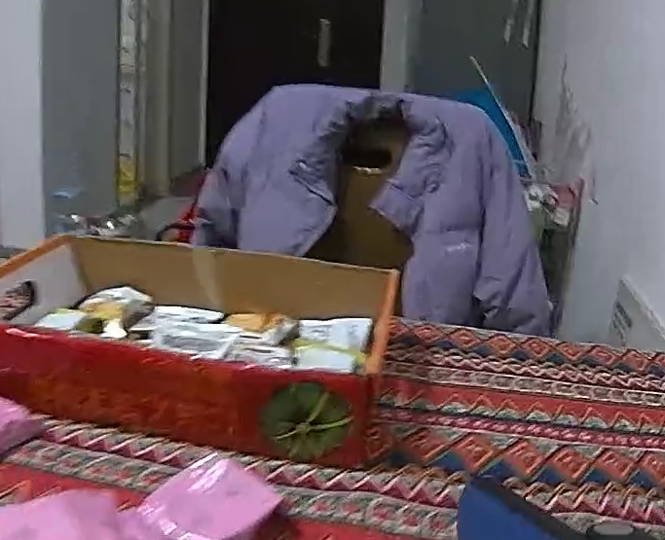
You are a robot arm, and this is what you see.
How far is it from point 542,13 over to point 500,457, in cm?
273.8 cm.
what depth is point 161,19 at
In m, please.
4.049 m.
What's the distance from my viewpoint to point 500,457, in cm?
49.5 cm.
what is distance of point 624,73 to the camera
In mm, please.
1650 mm.
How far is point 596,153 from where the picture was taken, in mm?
1877 mm.
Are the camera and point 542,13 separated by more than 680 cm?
No.
